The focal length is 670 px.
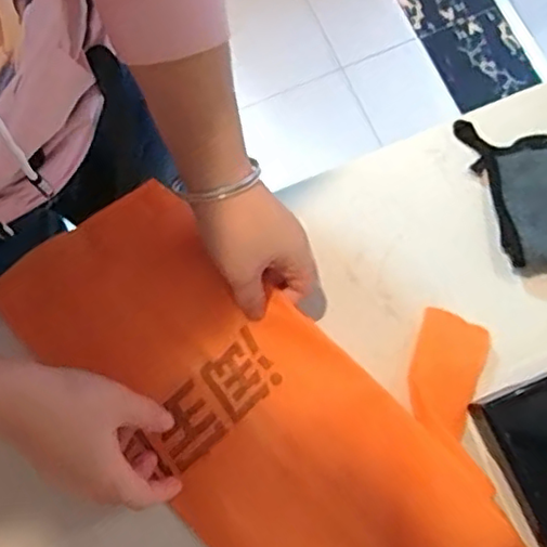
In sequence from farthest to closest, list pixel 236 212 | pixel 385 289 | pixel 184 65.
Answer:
pixel 385 289 > pixel 236 212 > pixel 184 65

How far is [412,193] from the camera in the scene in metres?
0.580

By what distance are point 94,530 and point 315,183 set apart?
12.90 inches

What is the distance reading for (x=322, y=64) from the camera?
1.526 metres

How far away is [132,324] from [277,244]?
0.129 m

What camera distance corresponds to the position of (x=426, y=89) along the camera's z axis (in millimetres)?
1559

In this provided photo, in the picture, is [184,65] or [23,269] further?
[23,269]

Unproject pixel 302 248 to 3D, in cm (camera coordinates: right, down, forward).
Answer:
(1.8, -1.8, 47.3)

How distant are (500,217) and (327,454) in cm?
23.9

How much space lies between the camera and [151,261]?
1.653 ft

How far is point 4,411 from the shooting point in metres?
0.385

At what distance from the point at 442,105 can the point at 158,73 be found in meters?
1.264

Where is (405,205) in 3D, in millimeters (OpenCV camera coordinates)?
(106, -58, 576)

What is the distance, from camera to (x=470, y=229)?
1.885 ft

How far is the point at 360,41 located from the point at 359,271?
114.1 centimetres

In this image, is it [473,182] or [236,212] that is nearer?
[236,212]

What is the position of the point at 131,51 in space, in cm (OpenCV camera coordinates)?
(-8.8, -13.7, 39.8)

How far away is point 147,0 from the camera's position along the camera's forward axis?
37.9 cm

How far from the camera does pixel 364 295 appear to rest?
0.552 meters

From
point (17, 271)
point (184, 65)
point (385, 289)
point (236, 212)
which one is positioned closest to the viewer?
point (184, 65)

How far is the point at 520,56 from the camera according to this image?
1.651m

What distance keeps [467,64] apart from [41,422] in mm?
1491

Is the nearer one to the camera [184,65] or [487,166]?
[184,65]
